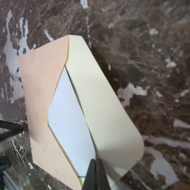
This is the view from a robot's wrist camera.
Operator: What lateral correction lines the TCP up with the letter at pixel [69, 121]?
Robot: 2.6 centimeters left.
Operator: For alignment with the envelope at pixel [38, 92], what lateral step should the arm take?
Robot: 7.3 centimeters left.
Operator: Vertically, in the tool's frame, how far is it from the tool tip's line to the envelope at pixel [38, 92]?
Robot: 2.8 centimeters up.
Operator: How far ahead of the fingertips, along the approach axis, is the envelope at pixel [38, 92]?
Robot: 6.5 centimeters.
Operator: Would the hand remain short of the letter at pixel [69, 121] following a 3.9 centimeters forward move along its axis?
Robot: No.
